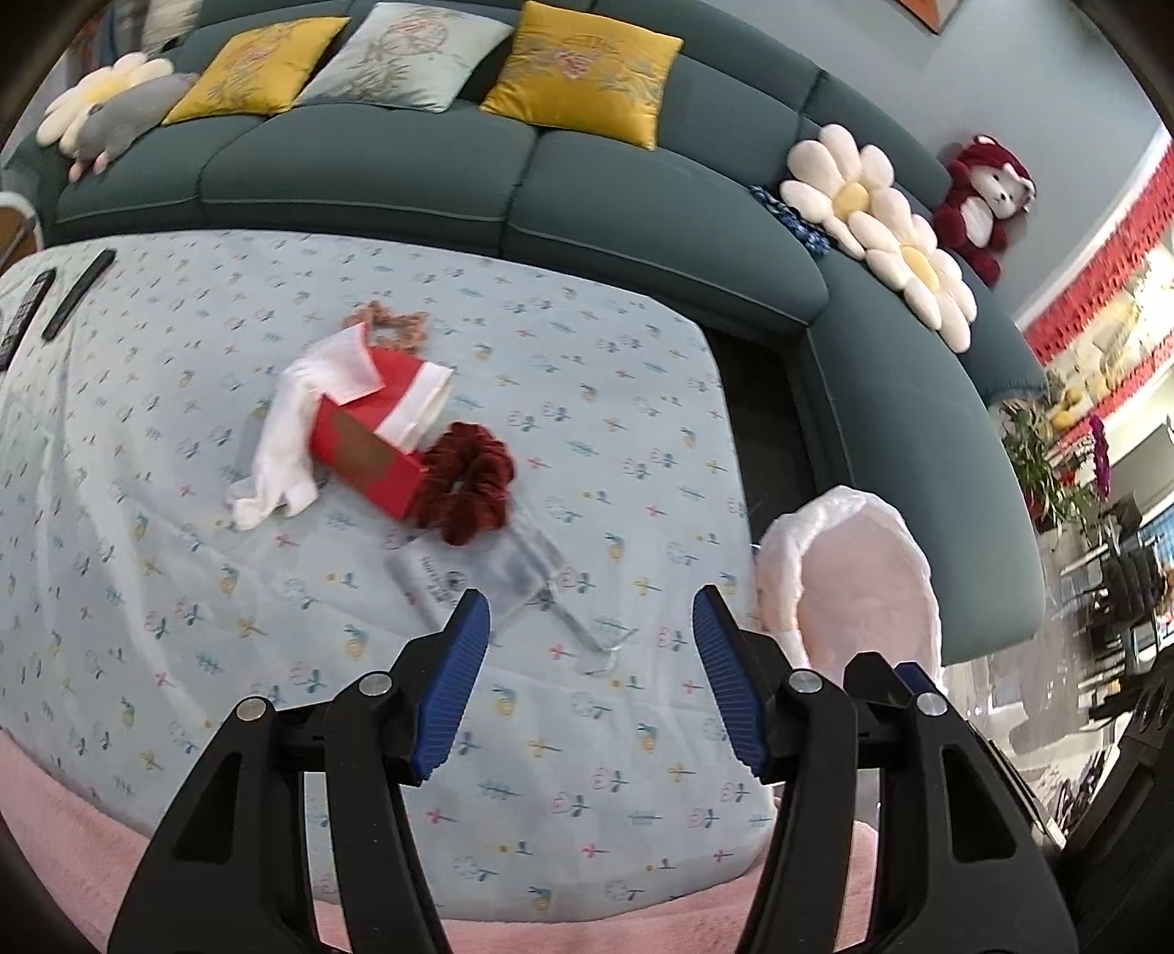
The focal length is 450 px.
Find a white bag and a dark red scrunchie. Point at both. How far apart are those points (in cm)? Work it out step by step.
White bag: pixel (841, 574), depth ~ 48.5 cm
Dark red scrunchie: pixel (462, 498), depth ~ 27.9 cm
Offset across the image ~ 40.5 cm
Depth offset = 48.5 - 27.9 = 20.6 cm
Distance = sqrt(offset across the image**2 + depth offset**2) = sqrt(40.5**2 + 20.6**2) = 45.4 cm
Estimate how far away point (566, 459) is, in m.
0.356
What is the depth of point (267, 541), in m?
0.246
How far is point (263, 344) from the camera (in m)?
0.313
